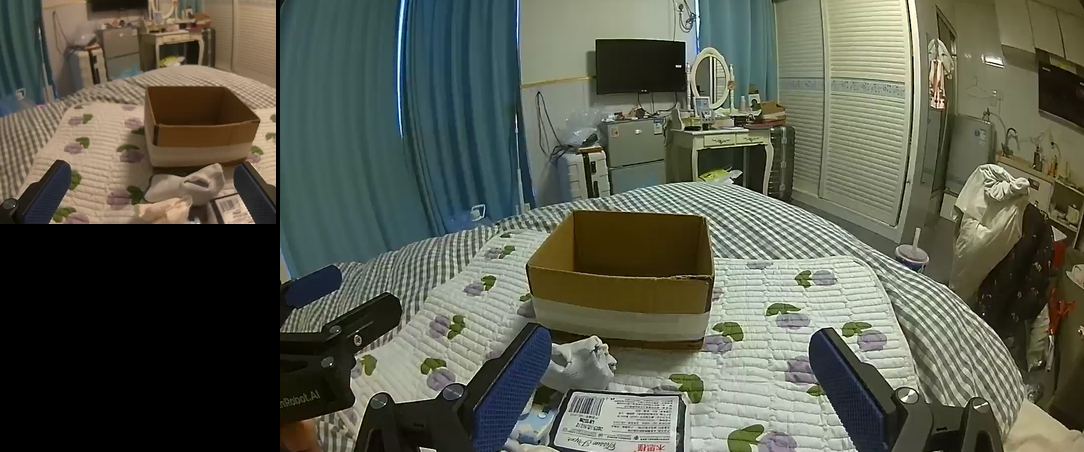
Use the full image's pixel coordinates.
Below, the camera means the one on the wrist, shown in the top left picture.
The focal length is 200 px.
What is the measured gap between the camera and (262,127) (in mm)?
473

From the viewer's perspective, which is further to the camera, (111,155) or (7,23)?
(7,23)

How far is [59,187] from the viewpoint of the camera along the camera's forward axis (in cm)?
9.4

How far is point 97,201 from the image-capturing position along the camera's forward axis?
0.336 metres

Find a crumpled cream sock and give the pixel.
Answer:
(166, 214)

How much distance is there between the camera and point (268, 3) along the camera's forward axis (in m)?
1.685

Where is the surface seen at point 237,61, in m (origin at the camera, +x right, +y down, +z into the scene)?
(1.394, -0.708, 2.441)

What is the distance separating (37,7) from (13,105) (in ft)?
3.556

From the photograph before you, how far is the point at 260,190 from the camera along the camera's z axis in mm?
75

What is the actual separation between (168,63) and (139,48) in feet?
1.311

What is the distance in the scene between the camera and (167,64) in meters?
2.321

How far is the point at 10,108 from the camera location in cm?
157.4

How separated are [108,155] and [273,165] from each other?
367 millimetres

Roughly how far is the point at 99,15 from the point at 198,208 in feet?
7.292

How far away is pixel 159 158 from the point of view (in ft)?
1.131

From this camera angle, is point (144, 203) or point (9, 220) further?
point (144, 203)

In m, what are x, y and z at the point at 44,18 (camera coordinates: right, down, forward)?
(-1.020, -0.989, 1.778)

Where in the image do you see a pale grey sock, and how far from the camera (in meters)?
[189,184], 0.269 meters
